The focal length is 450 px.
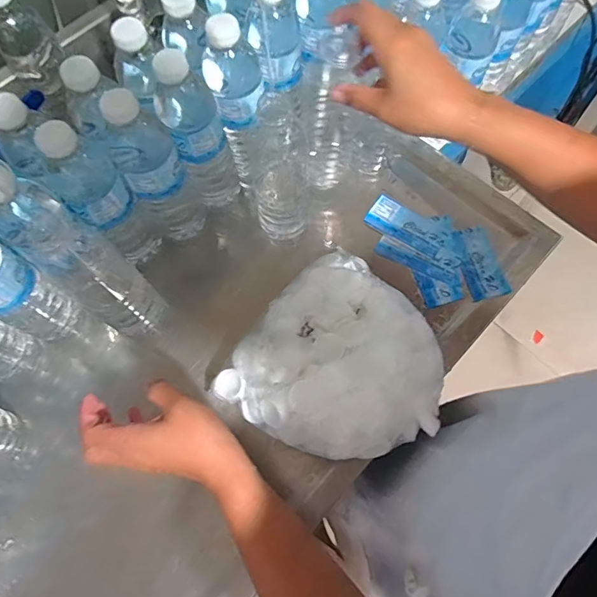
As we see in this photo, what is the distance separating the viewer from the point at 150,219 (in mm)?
544

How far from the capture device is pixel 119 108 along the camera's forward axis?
399 millimetres

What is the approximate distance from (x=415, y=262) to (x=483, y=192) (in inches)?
5.22

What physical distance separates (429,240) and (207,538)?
0.43m

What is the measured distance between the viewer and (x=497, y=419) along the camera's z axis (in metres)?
0.37

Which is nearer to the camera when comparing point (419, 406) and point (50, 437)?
point (419, 406)

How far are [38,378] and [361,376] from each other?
379 millimetres

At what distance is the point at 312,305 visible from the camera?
48.7cm

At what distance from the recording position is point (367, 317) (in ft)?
1.54

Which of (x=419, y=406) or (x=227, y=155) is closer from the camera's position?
(x=419, y=406)

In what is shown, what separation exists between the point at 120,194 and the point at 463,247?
39.8 centimetres

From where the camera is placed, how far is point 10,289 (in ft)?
1.39

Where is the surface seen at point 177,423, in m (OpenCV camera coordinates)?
(-0.098, 0.102, 0.367)

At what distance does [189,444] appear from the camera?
1.185 feet

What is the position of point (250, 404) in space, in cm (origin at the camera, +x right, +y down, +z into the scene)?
(-4.9, 10.9, 46.1)

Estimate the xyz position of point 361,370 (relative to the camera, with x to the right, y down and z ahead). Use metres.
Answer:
(0.060, 0.069, 0.426)

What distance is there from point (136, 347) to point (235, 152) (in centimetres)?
26.3

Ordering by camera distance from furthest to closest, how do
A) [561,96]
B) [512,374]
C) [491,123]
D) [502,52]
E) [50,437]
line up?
[512,374] → [561,96] → [502,52] → [50,437] → [491,123]

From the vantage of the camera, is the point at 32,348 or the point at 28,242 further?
the point at 32,348

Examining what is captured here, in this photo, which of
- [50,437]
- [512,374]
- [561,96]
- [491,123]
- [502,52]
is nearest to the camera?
[491,123]

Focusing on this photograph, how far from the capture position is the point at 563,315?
1362 mm

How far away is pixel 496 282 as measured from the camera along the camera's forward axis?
535 millimetres

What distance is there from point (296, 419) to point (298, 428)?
1.3 cm
